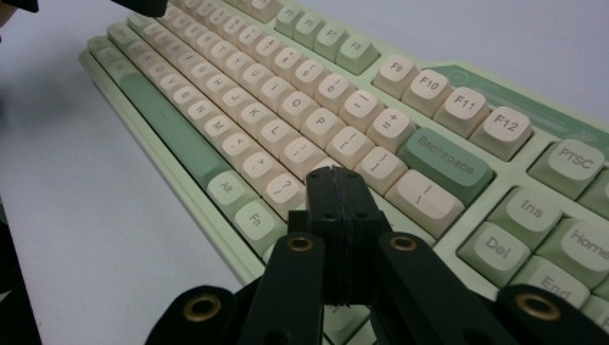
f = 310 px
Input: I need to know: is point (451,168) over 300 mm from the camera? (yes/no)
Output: no
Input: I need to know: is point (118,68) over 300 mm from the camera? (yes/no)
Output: no
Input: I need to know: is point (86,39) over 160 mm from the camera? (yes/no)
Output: yes
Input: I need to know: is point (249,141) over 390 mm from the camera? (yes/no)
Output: no
